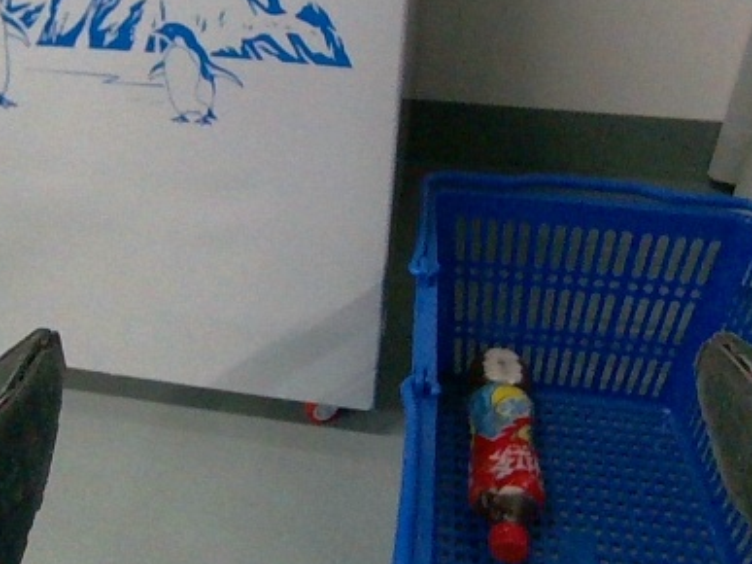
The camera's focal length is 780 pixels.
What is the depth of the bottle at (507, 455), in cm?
74.7
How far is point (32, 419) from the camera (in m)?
0.088
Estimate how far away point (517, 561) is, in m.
0.676
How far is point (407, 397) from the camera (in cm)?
55.7
